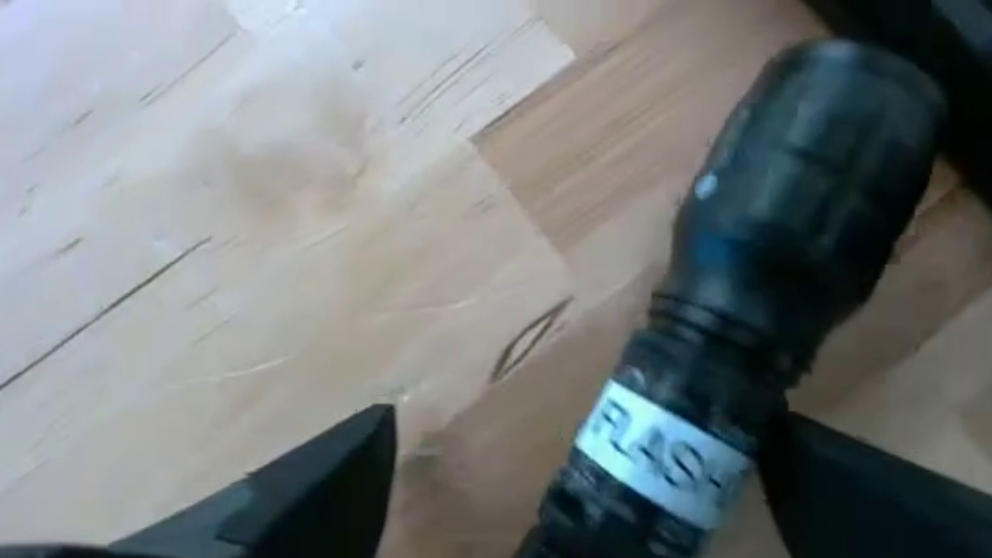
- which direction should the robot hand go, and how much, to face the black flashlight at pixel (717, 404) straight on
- right by 16 millimetres, then up by 16 millimetres
